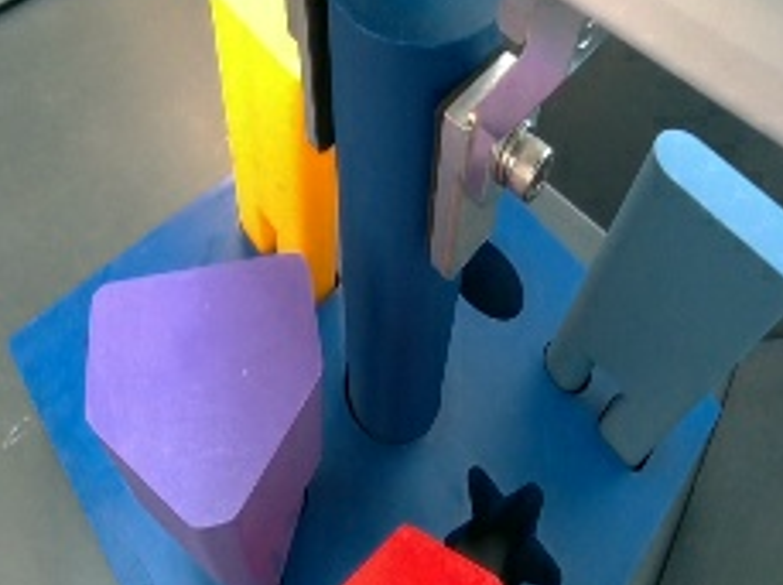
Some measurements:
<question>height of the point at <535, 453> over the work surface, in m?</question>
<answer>Approx. 0.049m</answer>
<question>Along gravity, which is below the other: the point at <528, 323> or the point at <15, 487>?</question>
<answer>The point at <15, 487></answer>
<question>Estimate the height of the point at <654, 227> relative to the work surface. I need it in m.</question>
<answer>Approx. 0.134m</answer>
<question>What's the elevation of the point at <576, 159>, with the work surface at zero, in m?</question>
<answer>Approx. 0.019m</answer>
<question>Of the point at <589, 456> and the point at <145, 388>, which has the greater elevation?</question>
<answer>The point at <145, 388></answer>
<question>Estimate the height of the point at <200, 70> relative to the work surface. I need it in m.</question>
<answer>Approx. 0.000m</answer>
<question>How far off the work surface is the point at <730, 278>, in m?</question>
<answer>Approx. 0.138m</answer>
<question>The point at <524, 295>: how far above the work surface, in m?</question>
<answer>Approx. 0.048m</answer>
